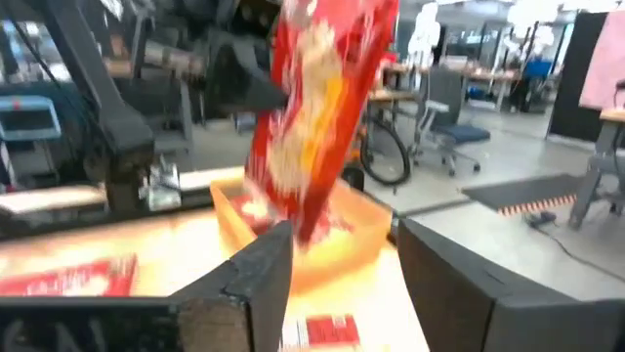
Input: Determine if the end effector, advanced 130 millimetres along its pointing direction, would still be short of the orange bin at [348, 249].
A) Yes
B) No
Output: A) Yes
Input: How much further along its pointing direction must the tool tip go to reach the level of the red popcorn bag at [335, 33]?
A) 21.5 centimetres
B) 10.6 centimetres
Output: B) 10.6 centimetres
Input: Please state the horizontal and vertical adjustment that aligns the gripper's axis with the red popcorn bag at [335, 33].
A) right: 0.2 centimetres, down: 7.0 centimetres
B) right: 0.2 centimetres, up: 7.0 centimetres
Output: B) right: 0.2 centimetres, up: 7.0 centimetres
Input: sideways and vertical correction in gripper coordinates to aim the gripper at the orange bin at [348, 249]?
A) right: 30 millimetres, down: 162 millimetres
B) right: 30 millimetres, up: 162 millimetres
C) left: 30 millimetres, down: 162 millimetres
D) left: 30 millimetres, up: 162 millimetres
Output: A) right: 30 millimetres, down: 162 millimetres
